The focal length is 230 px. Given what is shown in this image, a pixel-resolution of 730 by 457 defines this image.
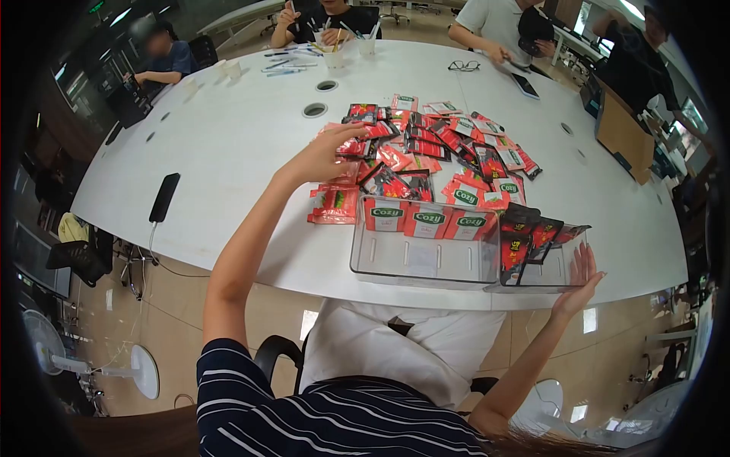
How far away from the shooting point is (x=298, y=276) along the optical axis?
35.5cm

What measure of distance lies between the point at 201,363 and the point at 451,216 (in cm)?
38.7

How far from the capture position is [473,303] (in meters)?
0.336

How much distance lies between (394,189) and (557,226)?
0.302 metres

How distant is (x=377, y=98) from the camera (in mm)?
543

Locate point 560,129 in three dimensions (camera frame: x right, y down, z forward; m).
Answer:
(0.731, -0.371, 0.605)

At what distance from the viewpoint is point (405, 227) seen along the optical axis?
14.29 inches

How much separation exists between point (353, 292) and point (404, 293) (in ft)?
0.259

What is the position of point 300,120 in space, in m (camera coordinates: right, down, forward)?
(-0.172, -0.264, 0.516)

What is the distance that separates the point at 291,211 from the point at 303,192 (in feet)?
0.154

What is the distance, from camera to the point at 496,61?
0.629 m

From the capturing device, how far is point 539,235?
316 millimetres

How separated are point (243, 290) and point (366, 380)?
0.331 m

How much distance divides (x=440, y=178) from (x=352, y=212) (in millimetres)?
184

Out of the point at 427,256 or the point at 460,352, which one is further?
the point at 460,352

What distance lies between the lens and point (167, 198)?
0.434 metres

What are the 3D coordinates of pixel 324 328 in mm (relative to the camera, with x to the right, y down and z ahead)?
(-107, 238, 504)

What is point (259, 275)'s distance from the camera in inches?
14.07

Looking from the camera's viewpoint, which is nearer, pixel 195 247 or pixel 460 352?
pixel 195 247

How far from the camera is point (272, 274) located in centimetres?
35.7
